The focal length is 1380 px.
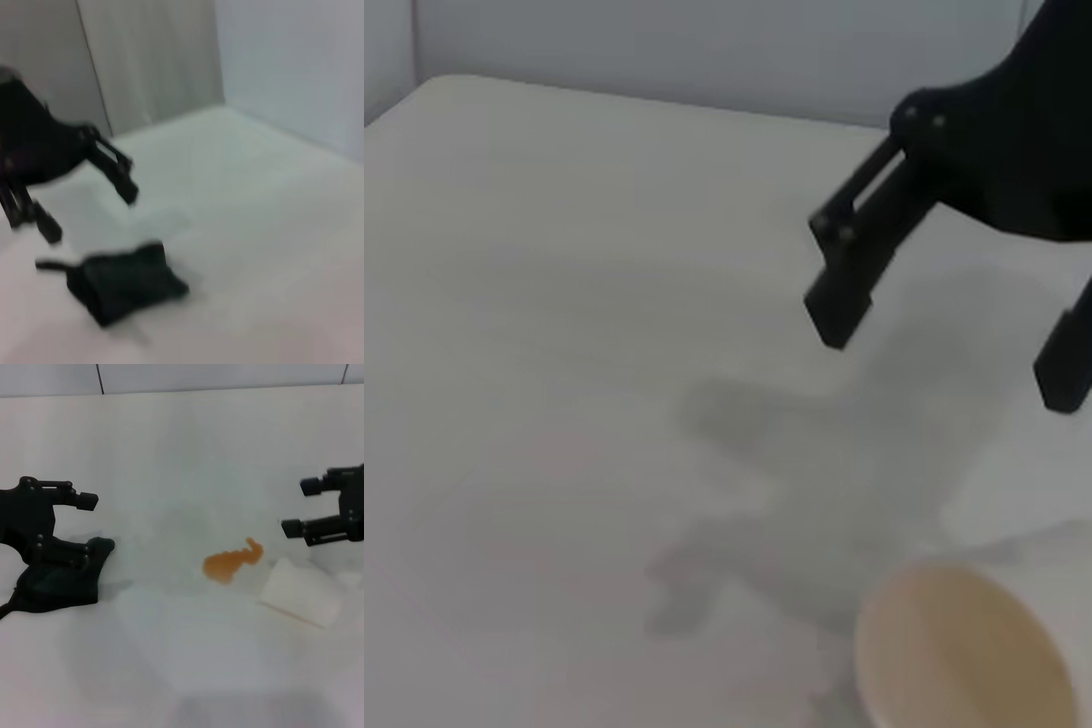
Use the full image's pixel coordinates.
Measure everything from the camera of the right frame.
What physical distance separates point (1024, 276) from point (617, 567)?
33.0 cm

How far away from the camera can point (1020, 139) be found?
1.336 ft

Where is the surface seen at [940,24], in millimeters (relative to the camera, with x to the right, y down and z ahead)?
(128, -207, 859)

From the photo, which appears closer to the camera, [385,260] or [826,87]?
[385,260]

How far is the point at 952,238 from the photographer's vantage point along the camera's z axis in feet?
2.505

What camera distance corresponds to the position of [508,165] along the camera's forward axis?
2.617ft

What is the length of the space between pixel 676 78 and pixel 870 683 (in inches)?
21.87

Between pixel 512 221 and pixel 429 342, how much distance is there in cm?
13.8

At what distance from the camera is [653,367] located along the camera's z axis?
24.02 inches

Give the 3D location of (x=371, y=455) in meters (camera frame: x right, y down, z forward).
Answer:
(-0.138, 0.036, 0.528)

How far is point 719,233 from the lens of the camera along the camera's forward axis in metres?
0.741

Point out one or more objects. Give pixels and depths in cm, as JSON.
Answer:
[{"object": "white paper cup", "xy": [987, 681], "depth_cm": 42.1}]

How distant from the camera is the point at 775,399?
595mm

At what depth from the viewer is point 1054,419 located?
605 mm

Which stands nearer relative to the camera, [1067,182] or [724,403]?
[1067,182]

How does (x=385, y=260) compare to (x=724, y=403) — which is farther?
(x=385, y=260)

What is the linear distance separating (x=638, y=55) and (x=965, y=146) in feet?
1.716

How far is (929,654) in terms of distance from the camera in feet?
1.412
